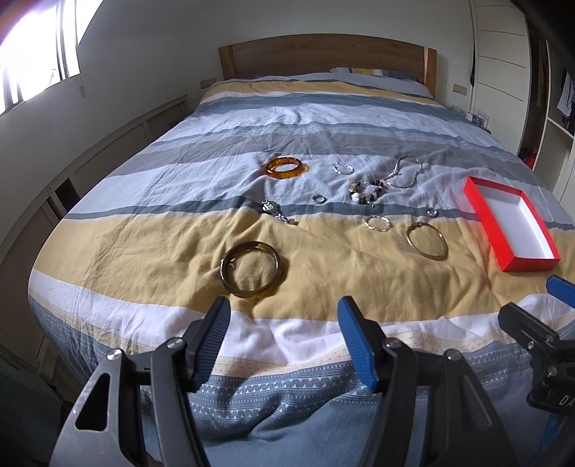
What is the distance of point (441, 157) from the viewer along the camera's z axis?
435 mm

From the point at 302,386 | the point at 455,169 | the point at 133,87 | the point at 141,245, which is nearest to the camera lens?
the point at 302,386

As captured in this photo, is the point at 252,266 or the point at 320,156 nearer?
the point at 252,266

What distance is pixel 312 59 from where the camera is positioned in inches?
51.48

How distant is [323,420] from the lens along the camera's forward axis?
5.14 inches

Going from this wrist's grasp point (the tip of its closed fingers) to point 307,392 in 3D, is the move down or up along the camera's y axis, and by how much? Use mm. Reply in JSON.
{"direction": "down", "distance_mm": 84}

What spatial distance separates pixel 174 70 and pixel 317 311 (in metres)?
2.246

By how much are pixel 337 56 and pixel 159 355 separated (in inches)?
78.16

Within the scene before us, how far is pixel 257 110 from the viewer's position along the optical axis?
857 mm

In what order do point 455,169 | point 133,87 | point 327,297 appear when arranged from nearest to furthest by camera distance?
point 327,297
point 455,169
point 133,87

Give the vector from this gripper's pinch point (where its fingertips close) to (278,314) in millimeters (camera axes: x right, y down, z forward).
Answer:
(-6, 41, 92)

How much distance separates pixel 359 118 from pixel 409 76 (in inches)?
50.14

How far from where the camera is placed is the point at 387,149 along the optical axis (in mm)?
470

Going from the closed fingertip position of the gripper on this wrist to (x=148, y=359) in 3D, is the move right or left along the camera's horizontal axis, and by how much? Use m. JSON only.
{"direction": "left", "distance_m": 0.052}

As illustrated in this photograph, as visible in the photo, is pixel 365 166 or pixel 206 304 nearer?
pixel 206 304

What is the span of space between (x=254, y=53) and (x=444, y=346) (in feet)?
6.799

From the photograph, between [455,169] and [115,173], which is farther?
[115,173]

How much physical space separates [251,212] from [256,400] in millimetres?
255

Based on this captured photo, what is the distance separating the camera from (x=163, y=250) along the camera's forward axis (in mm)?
298

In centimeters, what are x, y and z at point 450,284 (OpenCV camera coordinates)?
(20.1, 5.2, 20.8)

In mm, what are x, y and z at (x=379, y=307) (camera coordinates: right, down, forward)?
(97, 67, 204)

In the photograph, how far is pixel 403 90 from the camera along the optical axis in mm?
1125

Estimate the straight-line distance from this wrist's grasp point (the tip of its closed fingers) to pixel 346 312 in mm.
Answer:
41

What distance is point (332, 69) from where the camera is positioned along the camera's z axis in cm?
133.9

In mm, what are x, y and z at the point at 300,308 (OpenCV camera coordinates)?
(17, 68, 218)

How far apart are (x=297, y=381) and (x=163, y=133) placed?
1993 mm

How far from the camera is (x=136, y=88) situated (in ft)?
3.416
